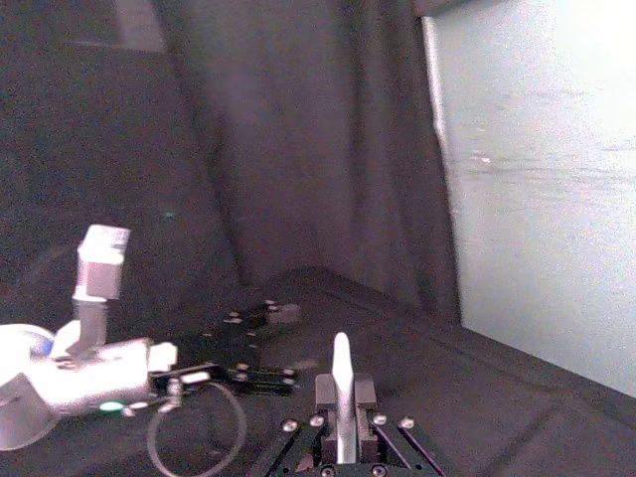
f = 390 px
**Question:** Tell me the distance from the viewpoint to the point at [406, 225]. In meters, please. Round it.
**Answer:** About 0.88 meters.

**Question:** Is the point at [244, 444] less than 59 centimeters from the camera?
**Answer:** Yes.

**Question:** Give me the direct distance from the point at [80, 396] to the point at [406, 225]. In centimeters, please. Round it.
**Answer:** About 71 centimeters.

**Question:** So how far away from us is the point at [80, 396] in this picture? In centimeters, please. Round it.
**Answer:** About 33 centimeters.

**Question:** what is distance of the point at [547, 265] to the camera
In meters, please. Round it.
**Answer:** About 0.73 meters.

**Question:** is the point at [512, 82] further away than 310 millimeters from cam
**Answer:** Yes.

